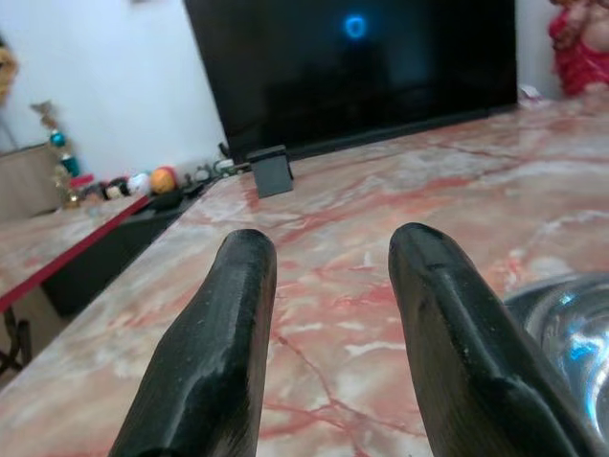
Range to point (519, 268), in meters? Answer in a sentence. The camera is separated from point (519, 268) by 0.312 meters.
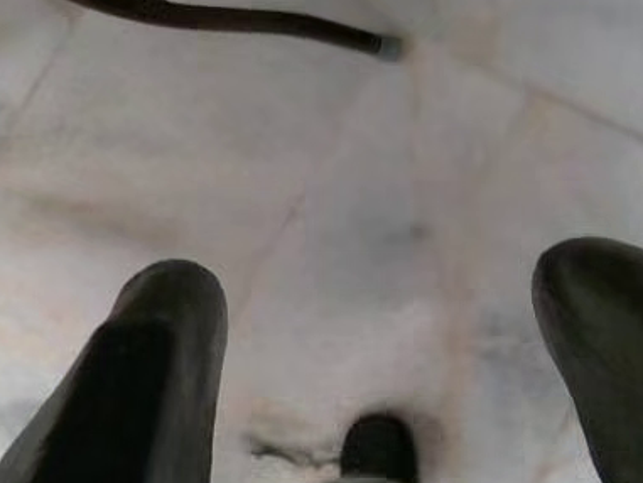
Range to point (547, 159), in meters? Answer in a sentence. The camera is separated from point (547, 159) by 0.639 meters.
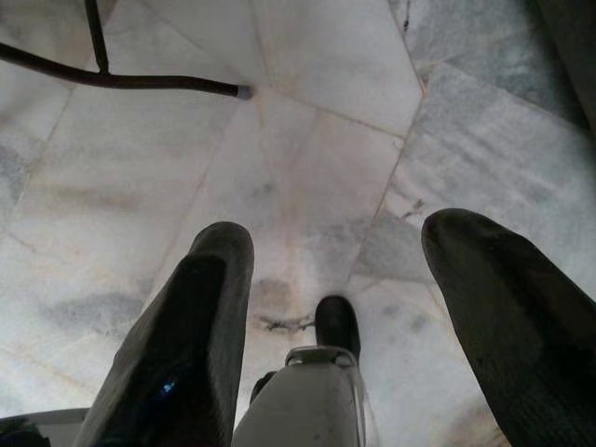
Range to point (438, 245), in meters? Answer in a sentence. The camera is separated from point (438, 245) by 0.094 meters.
